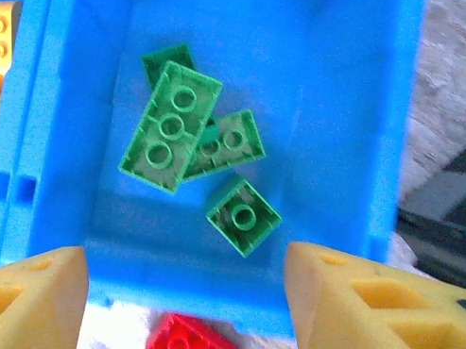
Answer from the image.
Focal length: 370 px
[request] To keep a tool well away from the green lego at (236, 209), on which side of the green brick at (157, 157) should it wait, left or right in the image?
[reply] left
[request] If the green lego at (236, 209) were moved slightly rightward in the frame, would it get farther from the green brick at (157, 157) in the image?
[reply] yes
